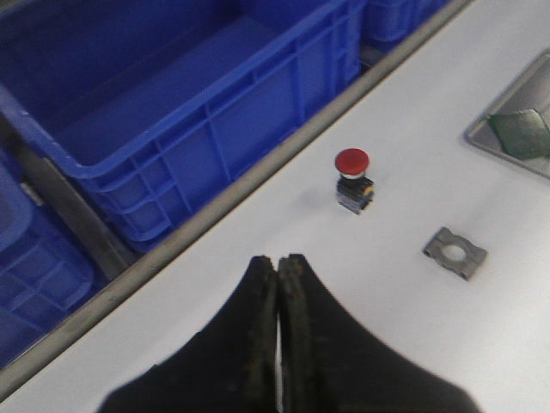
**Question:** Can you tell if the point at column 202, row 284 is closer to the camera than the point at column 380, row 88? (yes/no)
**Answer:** yes

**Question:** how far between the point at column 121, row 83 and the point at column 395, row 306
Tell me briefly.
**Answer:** Around 0.505 m, point to point.

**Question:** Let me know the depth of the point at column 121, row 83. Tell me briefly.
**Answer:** 0.652 m or so.

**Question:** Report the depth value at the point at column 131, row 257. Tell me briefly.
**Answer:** Estimated at 0.484 m.

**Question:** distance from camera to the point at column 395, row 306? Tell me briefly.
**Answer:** Looks like 0.432 m.

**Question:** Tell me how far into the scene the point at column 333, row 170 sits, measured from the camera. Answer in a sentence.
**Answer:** The depth is 0.562 m.

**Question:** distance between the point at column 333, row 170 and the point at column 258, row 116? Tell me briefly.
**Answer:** About 0.130 m.

